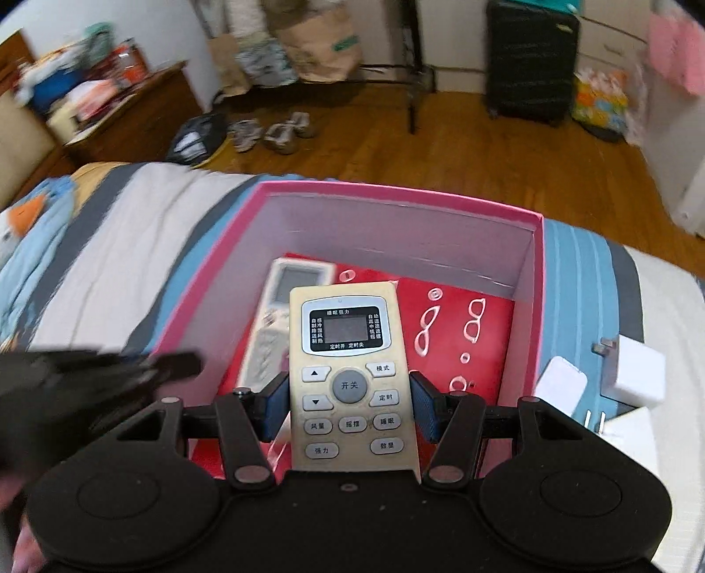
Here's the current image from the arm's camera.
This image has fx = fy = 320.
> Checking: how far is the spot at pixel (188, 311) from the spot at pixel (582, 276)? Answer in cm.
34.3 cm
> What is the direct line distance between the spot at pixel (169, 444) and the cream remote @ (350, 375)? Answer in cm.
7.5 cm
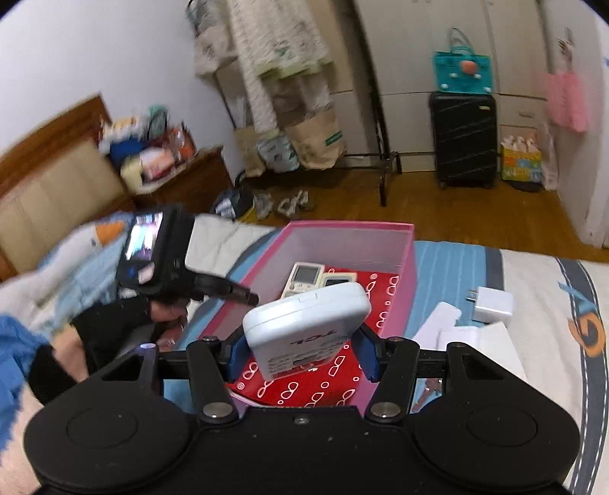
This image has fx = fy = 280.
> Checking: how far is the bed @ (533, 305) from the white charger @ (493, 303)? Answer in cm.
8.3 cm
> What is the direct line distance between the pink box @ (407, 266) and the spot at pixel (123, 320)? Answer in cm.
33.3 cm
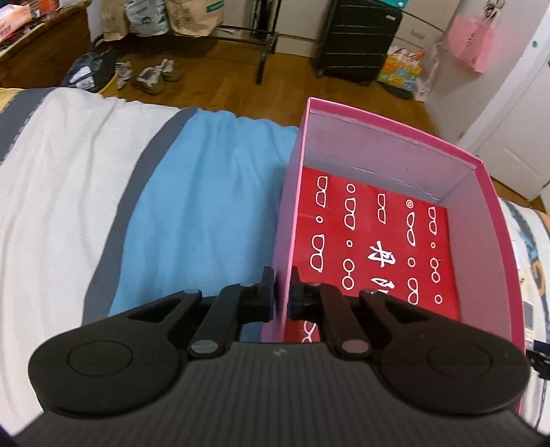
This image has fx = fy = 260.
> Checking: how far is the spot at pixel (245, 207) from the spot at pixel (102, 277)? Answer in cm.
16.5 cm
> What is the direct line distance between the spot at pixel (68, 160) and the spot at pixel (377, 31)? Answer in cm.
138.0 cm
